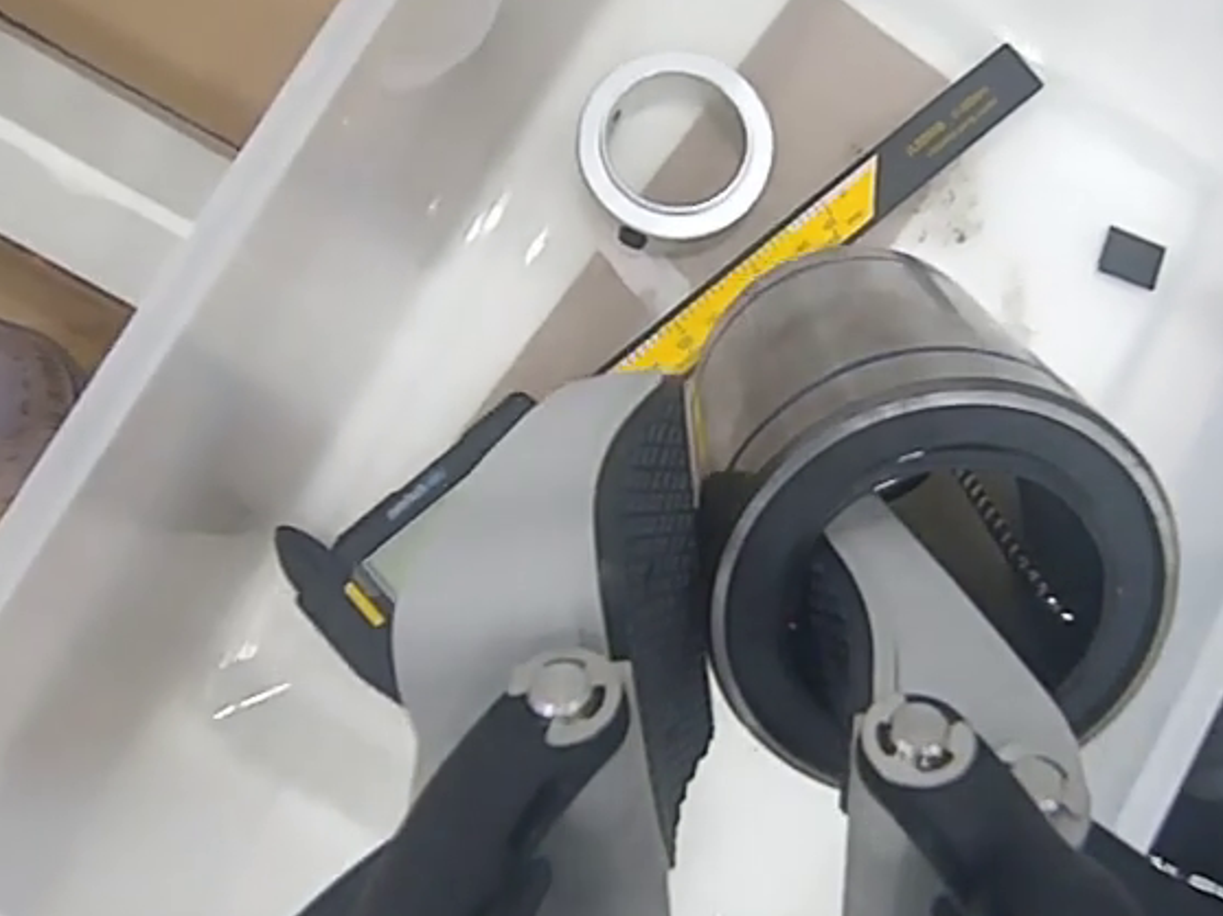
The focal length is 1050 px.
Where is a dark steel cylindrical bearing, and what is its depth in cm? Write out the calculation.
Location: (855, 373)
Opposite edges: (707, 525), (1161, 488)
Size in pixels = sqrt((1161 - 707)^2 + (525 - 488)^2) = 456 px
Physical size ≈ 5.3 cm
Depth = focal length * physical size / size in pixels = 1050 * 5.3 / 456 = 12.2 cm
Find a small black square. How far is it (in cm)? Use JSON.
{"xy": [1138, 261], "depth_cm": 28.8}
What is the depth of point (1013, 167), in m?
0.288
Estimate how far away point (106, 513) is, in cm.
17.9
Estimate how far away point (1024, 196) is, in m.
0.288
